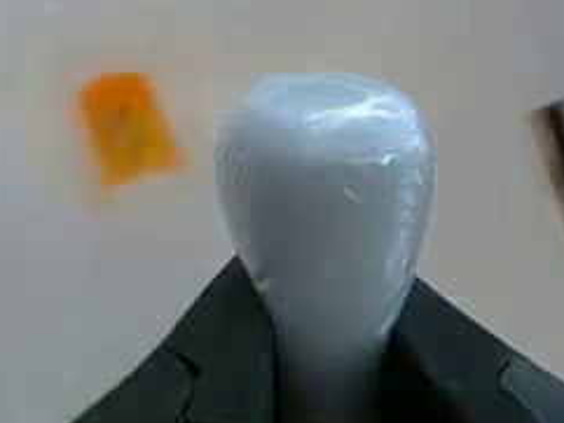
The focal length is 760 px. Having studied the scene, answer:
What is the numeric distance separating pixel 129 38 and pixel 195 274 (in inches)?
5.69

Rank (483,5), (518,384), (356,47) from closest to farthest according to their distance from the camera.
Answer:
(518,384)
(483,5)
(356,47)

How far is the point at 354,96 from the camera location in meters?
0.082

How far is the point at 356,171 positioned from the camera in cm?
7.8

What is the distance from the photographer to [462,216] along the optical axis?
406 millimetres

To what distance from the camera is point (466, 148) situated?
0.395 meters

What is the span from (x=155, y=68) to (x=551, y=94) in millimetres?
203

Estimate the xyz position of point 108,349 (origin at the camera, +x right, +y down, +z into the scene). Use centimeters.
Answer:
(-9.3, 7.4, 40.9)

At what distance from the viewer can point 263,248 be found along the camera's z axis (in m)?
0.081

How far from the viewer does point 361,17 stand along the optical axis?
0.414 meters

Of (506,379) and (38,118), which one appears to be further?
(38,118)

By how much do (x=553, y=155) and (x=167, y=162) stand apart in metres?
0.203

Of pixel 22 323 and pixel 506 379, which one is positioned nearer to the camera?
pixel 506 379

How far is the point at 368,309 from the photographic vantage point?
0.273 ft

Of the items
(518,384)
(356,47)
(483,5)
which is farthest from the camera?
(356,47)

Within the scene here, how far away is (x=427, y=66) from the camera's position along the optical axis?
0.408 m

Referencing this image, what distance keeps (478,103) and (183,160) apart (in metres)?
0.175

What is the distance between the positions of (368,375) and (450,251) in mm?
338

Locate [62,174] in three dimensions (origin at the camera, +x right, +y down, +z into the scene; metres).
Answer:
(-0.123, -0.021, 0.420)

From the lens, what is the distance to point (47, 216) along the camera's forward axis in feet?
1.349

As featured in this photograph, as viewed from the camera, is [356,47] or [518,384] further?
[356,47]

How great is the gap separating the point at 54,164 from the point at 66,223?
0.112 feet

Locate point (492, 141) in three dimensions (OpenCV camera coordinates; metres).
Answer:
(0.104, -0.035, 0.378)
